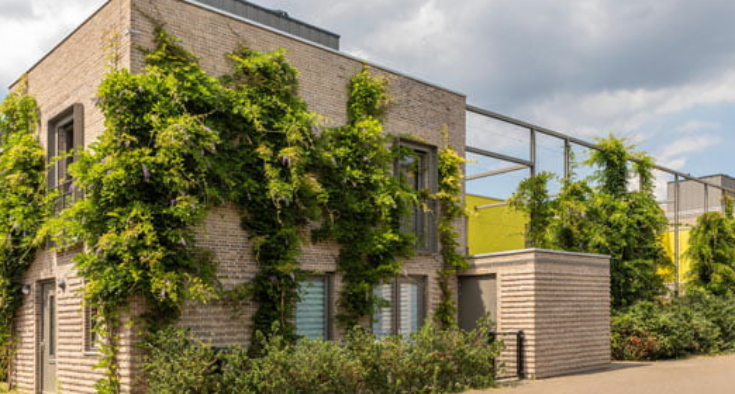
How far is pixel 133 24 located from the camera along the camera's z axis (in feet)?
36.2

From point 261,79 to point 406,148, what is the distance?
3620 millimetres

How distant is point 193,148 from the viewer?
35.0 feet

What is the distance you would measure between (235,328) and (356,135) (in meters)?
4.10

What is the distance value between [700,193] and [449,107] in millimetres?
18104

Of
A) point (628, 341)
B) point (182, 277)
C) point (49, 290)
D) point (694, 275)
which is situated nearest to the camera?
point (182, 277)

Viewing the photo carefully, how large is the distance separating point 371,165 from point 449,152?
2.75 meters

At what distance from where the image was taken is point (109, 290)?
10.1 meters

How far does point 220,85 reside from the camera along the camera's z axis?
38.4ft

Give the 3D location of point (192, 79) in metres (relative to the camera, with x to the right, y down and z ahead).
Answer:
(-2.60, -1.74, 11.10)

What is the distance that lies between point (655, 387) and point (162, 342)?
26.1 ft

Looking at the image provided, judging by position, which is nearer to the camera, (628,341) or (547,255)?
(547,255)

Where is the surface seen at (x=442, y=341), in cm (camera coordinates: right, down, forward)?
(124, 237, 1252)

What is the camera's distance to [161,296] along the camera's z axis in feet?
32.7

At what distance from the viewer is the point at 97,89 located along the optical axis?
11.0 meters

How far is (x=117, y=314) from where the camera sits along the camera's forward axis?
10282 mm

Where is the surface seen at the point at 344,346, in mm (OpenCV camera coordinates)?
(-367, 2356, 11890)

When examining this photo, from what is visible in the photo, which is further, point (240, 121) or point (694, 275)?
point (694, 275)

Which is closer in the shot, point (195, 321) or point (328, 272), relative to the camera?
point (195, 321)

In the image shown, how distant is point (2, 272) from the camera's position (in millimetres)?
13213

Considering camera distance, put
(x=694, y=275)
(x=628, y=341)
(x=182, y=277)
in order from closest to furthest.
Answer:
(x=182, y=277)
(x=628, y=341)
(x=694, y=275)

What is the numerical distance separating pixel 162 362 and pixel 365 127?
581 centimetres

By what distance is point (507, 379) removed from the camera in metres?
14.1
